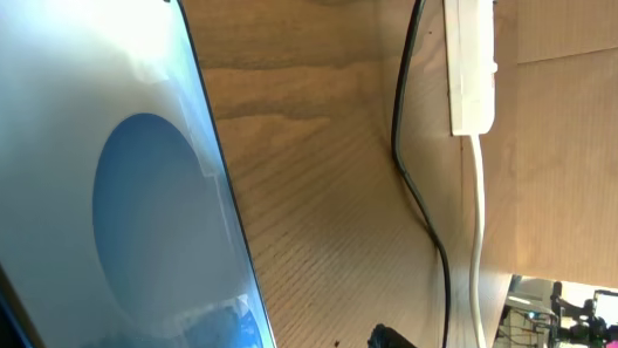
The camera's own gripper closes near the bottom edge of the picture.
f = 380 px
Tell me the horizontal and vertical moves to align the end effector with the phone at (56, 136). Left 3.6 cm / up 5.4 cm.
